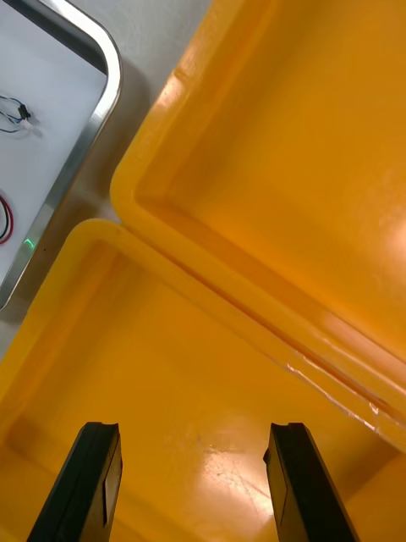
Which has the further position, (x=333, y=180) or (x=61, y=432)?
(x=61, y=432)

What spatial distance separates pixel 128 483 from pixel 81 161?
0.313 meters

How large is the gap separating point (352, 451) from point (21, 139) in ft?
1.302

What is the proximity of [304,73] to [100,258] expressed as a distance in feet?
0.674

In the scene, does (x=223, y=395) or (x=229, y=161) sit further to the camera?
(x=223, y=395)

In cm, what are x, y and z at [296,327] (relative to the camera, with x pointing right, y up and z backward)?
(6.4, -3.6, -21.3)

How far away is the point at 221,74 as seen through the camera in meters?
0.227

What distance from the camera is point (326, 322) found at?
0.783 ft

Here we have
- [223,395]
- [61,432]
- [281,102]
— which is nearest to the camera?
[281,102]

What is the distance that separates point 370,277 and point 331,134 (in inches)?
4.48

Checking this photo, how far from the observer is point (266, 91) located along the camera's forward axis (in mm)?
246

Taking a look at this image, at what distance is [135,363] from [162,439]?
8.3cm

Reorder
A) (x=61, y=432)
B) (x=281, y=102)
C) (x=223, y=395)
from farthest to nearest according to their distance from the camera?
(x=61, y=432), (x=223, y=395), (x=281, y=102)

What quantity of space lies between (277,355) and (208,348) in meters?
0.088

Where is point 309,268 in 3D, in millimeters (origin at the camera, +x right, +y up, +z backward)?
(91, 1, -268)

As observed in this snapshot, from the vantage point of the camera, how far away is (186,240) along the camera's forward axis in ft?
0.697

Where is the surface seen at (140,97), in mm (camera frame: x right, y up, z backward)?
(-43, 136, -260)

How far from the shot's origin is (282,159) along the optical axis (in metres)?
0.254

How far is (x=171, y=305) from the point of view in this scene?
0.958ft

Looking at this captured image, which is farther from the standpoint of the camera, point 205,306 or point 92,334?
point 92,334

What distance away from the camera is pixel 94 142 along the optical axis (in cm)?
24.4

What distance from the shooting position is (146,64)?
254mm

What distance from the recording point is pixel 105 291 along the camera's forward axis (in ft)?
0.978
